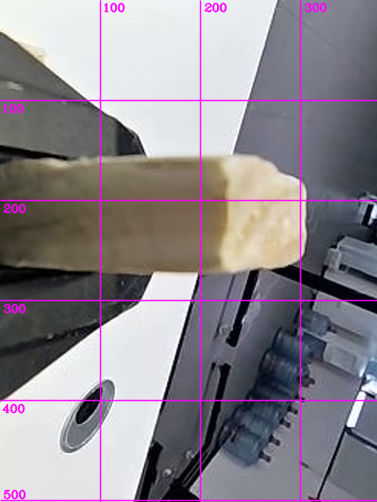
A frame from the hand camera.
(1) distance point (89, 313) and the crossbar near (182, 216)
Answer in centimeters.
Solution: 2.3
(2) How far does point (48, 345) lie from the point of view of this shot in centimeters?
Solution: 6.2
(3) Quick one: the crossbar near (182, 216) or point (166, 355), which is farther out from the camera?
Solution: point (166, 355)
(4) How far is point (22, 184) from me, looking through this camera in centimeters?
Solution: 5.7
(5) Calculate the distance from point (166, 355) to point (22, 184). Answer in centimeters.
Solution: 39.9
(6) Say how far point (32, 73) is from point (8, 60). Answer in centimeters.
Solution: 0.4
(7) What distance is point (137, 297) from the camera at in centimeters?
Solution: 7.8
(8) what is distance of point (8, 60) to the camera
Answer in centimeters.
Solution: 5.6
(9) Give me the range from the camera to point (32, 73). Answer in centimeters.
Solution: 5.9
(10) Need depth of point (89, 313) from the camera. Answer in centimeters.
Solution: 6.7
